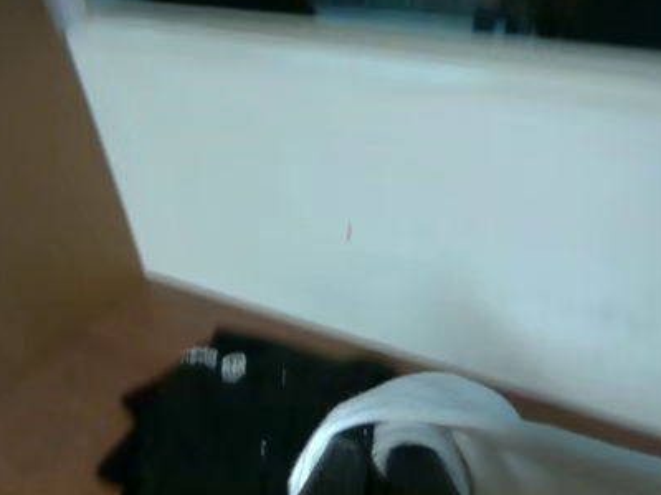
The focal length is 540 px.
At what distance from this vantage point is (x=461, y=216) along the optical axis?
1.732 ft

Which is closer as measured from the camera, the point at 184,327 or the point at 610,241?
the point at 610,241

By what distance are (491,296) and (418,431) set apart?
50.0 centimetres

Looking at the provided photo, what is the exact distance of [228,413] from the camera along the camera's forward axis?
20.10 inches

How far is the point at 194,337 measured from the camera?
0.71m

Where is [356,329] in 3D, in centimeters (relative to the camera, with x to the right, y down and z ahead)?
(3.4, 10.6, 69.3)

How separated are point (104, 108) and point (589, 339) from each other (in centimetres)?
62.2

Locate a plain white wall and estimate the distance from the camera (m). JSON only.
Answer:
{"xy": [499, 202], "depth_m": 0.500}

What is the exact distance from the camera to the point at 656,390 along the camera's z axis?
1.743 ft

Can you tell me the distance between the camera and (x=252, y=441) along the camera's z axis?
19.38 inches

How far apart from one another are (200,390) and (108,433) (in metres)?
0.15

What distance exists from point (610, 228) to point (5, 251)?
0.65 metres

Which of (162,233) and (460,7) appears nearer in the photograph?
(460,7)

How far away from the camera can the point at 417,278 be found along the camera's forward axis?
1.960 ft

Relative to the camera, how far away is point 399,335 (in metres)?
0.66

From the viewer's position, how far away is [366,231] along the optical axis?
1.950 ft

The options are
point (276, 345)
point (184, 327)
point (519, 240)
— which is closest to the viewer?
point (519, 240)

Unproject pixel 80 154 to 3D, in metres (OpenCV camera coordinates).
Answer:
(-0.310, -0.116, 0.691)
